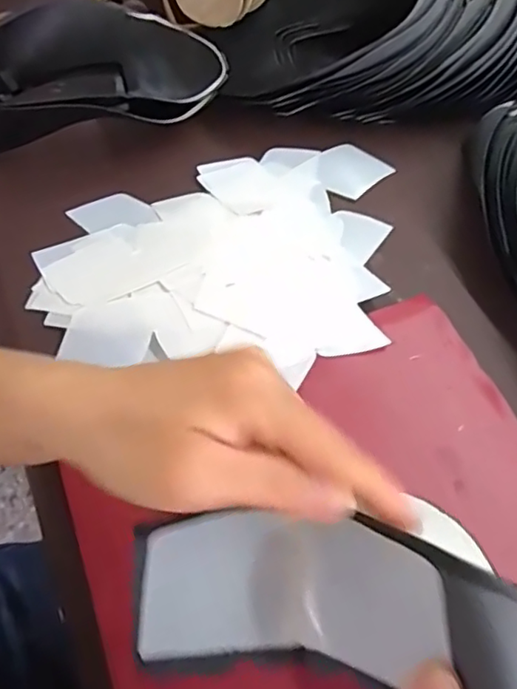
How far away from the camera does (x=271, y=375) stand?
0.730 ft

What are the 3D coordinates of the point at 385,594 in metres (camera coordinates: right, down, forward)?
(0.051, 0.096, 0.245)

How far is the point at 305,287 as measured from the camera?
459mm

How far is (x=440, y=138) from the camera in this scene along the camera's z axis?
584 millimetres

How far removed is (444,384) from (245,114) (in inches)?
12.37

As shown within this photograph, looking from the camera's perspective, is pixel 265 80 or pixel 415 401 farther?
pixel 265 80

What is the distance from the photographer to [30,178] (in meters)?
0.528

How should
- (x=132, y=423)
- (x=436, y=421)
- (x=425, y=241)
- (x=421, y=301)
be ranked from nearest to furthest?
(x=132, y=423), (x=436, y=421), (x=421, y=301), (x=425, y=241)

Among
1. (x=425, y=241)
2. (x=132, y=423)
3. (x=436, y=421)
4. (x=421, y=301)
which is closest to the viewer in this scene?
(x=132, y=423)

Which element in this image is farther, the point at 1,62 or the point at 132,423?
the point at 1,62

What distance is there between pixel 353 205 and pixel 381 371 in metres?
0.179

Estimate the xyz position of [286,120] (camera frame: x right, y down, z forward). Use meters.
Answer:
(0.028, -0.224, 0.557)

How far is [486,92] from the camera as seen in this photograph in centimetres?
55.7

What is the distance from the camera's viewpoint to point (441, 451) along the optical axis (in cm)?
40.4

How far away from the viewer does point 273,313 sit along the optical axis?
445mm

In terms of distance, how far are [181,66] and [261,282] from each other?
255mm

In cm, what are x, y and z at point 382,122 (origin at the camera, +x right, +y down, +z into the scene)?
(12.7, -23.0, 57.8)

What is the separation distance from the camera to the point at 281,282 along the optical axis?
0.459m

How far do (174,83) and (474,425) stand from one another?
1.334 feet

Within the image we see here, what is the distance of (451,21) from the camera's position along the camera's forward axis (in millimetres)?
509

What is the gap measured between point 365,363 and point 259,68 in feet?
1.070

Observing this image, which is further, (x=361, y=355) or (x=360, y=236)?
(x=360, y=236)

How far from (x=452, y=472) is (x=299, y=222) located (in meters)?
0.238
